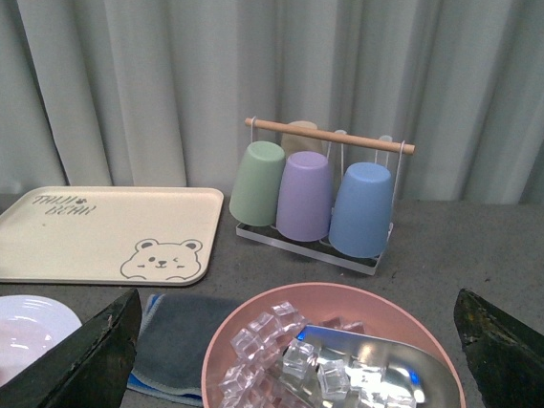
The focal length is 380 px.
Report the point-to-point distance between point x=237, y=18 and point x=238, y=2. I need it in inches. 0.9 inches
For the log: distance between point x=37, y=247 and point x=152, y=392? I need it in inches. 13.8 inches
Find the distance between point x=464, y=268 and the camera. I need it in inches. 22.2 inches
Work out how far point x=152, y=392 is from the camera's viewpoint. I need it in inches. 14.9 inches
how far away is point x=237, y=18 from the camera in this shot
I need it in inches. 22.7 inches
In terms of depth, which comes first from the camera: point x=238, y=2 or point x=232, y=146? Point x=238, y=2
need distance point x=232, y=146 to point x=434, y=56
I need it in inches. 15.1 inches
